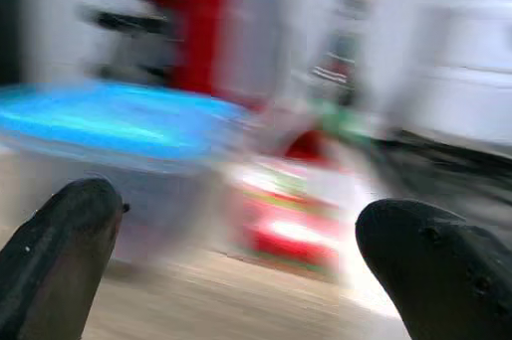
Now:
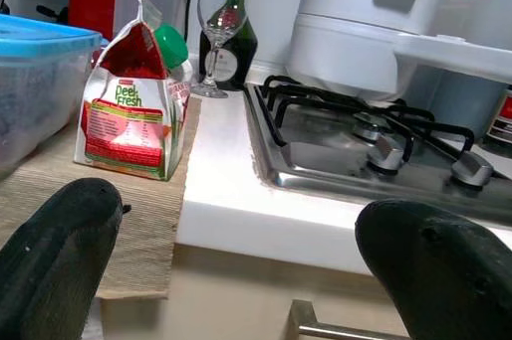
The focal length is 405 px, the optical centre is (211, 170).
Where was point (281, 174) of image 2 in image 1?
hidden
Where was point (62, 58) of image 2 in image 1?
[226, 136]
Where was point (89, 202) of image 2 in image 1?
on the gripper
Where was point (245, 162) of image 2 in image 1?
hidden
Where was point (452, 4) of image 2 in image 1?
out of view
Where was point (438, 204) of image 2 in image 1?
out of view
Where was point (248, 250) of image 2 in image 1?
out of view
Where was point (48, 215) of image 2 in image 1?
on the gripper
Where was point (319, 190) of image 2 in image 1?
out of view
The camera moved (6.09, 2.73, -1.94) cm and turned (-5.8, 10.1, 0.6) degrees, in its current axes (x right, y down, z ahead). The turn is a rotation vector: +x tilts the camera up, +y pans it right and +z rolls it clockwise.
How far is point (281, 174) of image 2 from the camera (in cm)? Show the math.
Same point in image 1: hidden, so can't triangulate
Estimated depth ≈ 30.9 cm
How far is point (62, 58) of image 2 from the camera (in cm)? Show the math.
Same point in image 1: (226, 136)
Lens distortion: small
Without the rotation = (226, 136) rotated by (5.8, -10.1, -0.6) degrees = (153, 94)
Shift in x = 153 − 62 = 91 px
Pixels from centre = 153 − 211 = -58 px
Depth = (focal length × move right − pixels from centre × move ahead) ÷ shift = (405 × 6.09 − (-58) × (-1.94)) ÷ 91 = (2466.45 − 112.52) ÷ 91 = 2353.93 ÷ 91 = 25.9 cm
